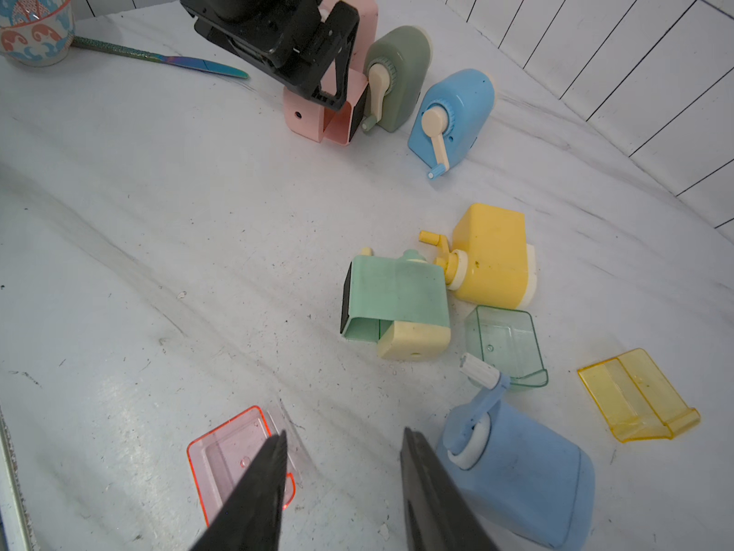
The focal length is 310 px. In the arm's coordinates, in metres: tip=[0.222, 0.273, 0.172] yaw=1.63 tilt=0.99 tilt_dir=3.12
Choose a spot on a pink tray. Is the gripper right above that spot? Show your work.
Pink tray: pixel (227, 453)
Where the gripper would land: (318, 459)
Error right in the image ≈ -0.065 m
Error up in the image ≈ 0.003 m
Image right, in the arm's axes = (cos(yaw), sin(yaw)) = (cos(1.63), sin(1.63)) = (-0.059, 0.998)
Image up, in the arm's axes = (-sin(yaw), cos(yaw)) = (-0.998, -0.059)
Move = error right × image right + error up × image up = -0.065 × (-0.059, 0.998) + 0.003 × (-0.998, -0.059) = (0.001, -0.065) m
Goal = tip + move = (0.222, 0.273) + (0.001, -0.065) = (0.223, 0.208) m
Length of the move = √(0.001² + (-0.065)²) = 0.065 m
Lined up (within 0.02 m)? 0.065 ≥ 0.02, so no
